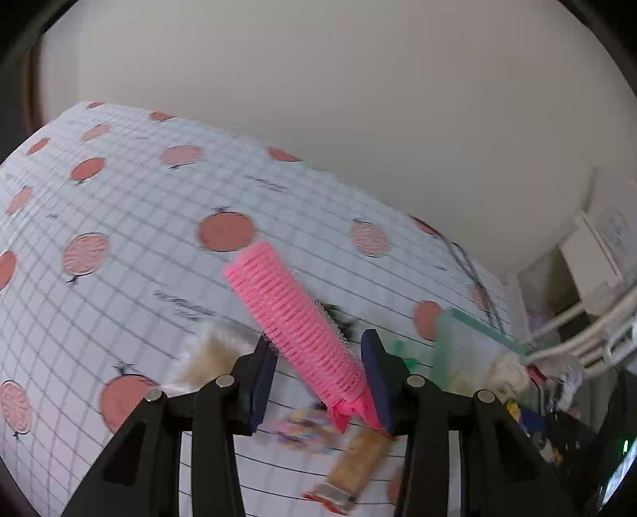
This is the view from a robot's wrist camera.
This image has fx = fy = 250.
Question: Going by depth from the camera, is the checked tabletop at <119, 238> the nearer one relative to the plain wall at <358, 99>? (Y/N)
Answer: Y

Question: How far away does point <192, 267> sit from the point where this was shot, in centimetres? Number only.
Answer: 23.1

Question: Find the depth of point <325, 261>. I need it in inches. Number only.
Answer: 11.7

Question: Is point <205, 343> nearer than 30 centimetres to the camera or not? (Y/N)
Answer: Y

